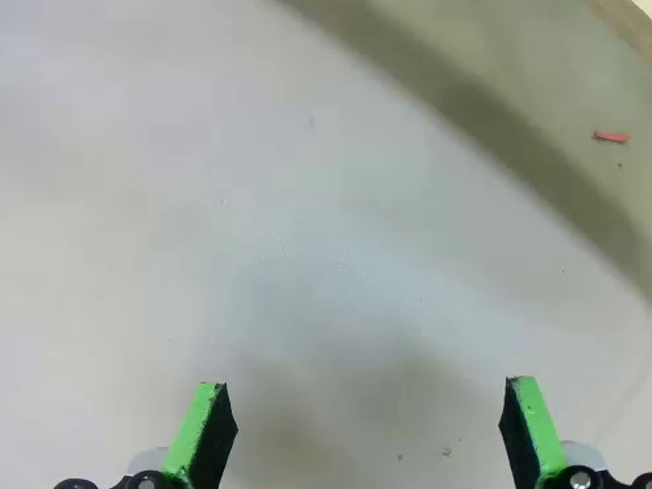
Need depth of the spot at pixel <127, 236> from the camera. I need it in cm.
24.1 cm.
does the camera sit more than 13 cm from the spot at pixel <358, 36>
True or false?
True.
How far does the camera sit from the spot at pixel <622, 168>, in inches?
10.4 in.
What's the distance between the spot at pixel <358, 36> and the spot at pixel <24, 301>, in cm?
24.7 cm.
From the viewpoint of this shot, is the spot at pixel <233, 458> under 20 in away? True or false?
True.
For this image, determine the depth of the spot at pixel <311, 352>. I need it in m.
0.240 m.
